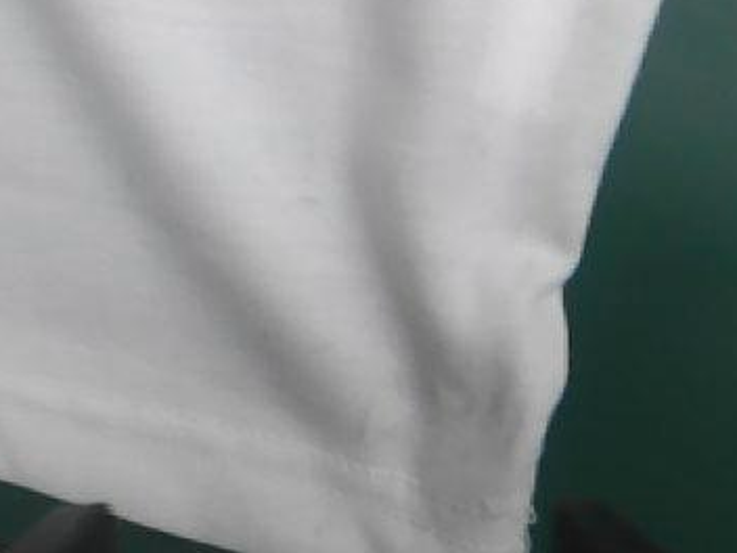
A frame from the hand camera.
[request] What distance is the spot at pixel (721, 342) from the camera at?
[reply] 0.160 m
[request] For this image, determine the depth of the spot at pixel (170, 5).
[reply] 0.152 m
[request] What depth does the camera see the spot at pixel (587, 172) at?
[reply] 0.154 m
